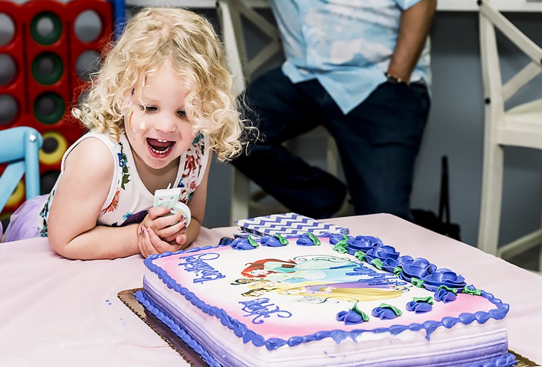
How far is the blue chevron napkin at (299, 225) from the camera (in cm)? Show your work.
Edges: (239, 227), (346, 227)
Actual size ≈ 13.0 cm
Apparent size = 346 - 239 = 107 px
Focal length ≈ 1280 px
Depth = focal length * actual size / apparent size = 1280 * 13.0 / 107 = 155.5 cm
